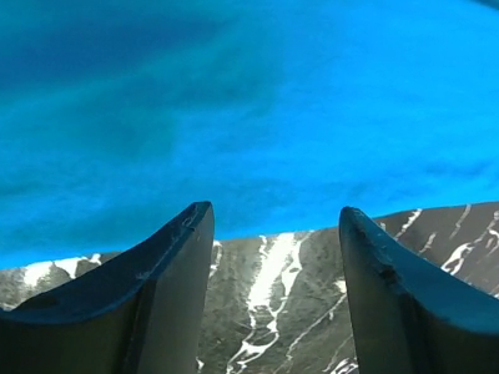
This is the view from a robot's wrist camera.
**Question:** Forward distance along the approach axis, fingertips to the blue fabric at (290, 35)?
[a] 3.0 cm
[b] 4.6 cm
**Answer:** b

